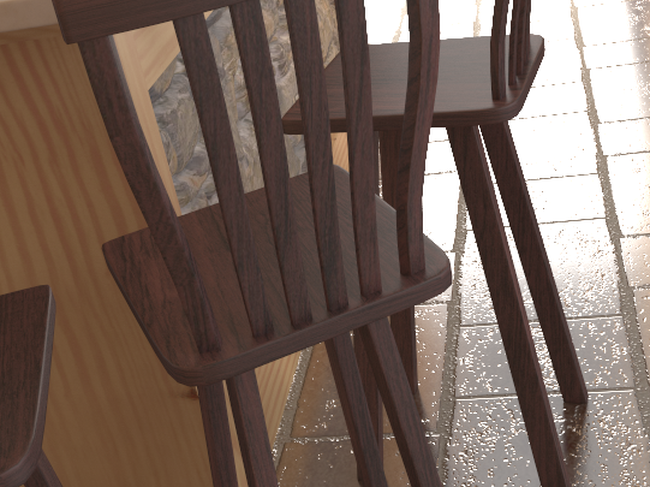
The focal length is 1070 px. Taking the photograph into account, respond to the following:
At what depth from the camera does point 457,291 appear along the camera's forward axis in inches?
115

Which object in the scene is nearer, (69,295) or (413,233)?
(413,233)

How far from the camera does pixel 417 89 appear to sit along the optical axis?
1.19 metres

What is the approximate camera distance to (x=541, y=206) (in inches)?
128

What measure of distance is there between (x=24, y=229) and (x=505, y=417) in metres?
1.15

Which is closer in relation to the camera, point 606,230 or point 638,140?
point 606,230

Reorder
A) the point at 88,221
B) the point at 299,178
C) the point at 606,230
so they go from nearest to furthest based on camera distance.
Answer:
the point at 299,178
the point at 88,221
the point at 606,230

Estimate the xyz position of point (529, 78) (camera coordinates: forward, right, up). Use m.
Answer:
(1.87, 0.36, 0.29)

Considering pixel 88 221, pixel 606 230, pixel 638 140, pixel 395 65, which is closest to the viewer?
pixel 88 221

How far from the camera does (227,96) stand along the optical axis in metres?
2.49

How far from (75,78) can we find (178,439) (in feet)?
2.45

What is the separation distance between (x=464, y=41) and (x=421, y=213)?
0.88 meters

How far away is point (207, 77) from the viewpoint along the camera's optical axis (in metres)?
1.06

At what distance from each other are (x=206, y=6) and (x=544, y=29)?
391 cm

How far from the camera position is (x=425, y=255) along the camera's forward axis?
1.38 m

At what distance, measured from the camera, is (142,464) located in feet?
6.98

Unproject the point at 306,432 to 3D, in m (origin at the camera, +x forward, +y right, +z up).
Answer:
(2.50, -0.04, -0.44)

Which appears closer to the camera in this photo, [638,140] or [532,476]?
[532,476]

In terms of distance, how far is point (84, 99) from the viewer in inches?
68.9

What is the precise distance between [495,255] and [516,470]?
0.54 meters

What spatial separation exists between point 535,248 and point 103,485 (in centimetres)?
100

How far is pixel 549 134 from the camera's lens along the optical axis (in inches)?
146

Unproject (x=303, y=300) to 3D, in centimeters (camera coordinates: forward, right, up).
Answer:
(127, -3, -7)
